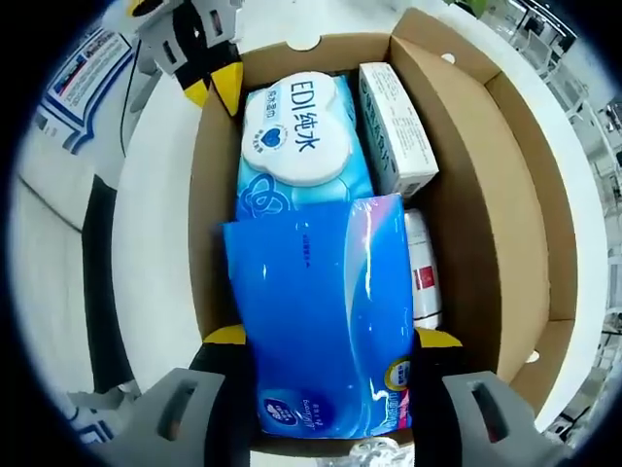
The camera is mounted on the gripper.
### What's the depth of the white carton seen at (x=394, y=126) in this frame? Roughly is fine.
Around 12 cm.

### Answer this for the image: the blue soft pack seen at (x=321, y=311) closer to the camera than the EDI wet wipes pack seen at (x=296, y=131)? Yes or no?
Yes.

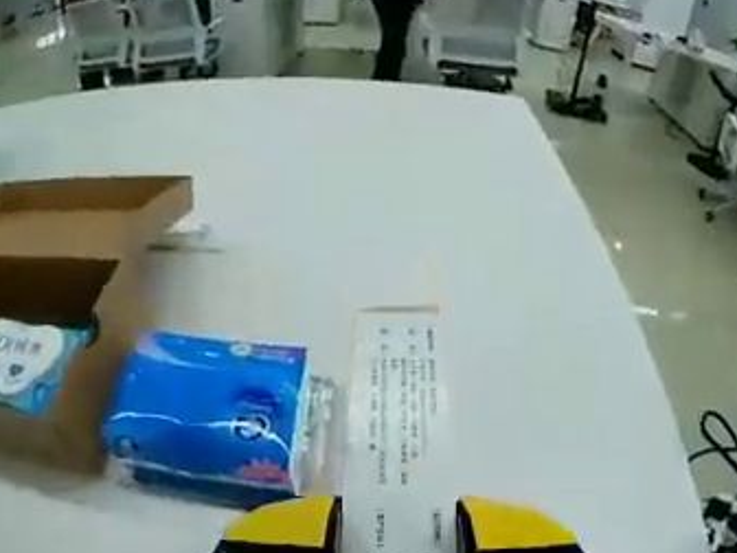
### What's the depth of the big white table seen at (x=371, y=231) in this frame? Roughly is fine.
Around 53 cm.

### Answer this for the image: point (x=692, y=231) closer to the camera than the open brown cardboard shoe box seen at (x=16, y=334)? Yes or no?
No.

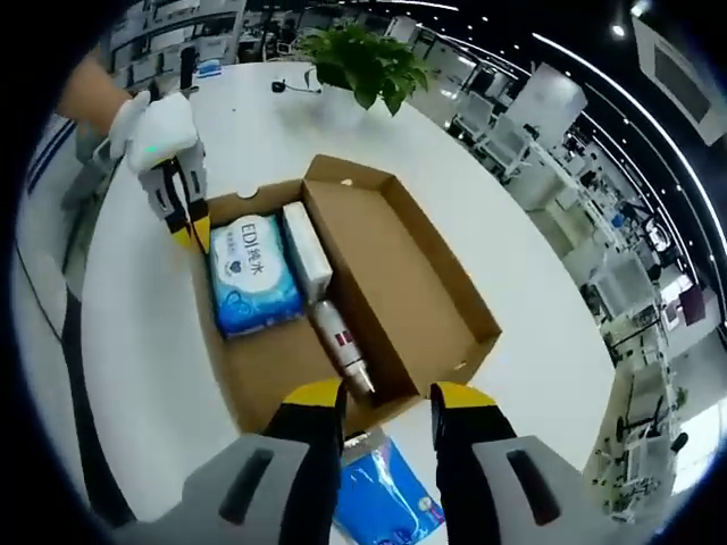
### What's the depth of the bottle seen at (x=341, y=341) in this frame? Roughly is fine.
Around 26 cm.

### Answer this for the image: the potted plant seen at (x=364, y=75) closer to the camera than the white carton seen at (x=307, y=251)? Yes or no?
No.

